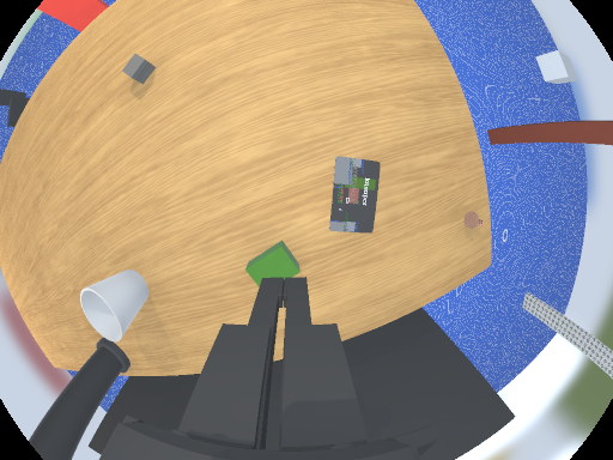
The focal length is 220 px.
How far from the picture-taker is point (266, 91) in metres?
0.208

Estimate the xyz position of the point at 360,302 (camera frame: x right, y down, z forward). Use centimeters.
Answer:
(7.4, 9.9, 27.9)

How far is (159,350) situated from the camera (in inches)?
11.20

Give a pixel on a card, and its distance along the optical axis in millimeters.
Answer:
[354, 195], 243 millimeters

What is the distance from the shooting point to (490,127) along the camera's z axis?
1.006 m

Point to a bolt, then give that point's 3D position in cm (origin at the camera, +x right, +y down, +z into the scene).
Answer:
[472, 219], at (23.4, -1.4, 24.4)

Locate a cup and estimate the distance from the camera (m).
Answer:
(120,300), 0.185 m

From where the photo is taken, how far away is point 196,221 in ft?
0.780

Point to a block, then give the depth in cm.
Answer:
(273, 264), 23.2 cm

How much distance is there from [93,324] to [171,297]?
0.131 metres

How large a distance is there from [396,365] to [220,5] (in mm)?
893

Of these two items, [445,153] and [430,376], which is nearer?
[445,153]

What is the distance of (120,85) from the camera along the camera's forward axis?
0.179m

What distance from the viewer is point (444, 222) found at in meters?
0.260

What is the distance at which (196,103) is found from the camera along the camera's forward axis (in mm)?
204

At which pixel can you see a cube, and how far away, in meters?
[138, 68], 0.157 meters

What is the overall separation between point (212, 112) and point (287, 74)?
96mm

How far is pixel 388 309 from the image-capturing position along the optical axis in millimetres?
287

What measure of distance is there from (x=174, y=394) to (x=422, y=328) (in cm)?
102.8

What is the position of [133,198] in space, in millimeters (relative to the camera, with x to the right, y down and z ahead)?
(-230, -42, 223)

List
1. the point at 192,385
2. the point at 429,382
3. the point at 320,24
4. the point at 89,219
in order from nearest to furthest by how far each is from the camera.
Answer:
the point at 320,24 < the point at 89,219 < the point at 429,382 < the point at 192,385
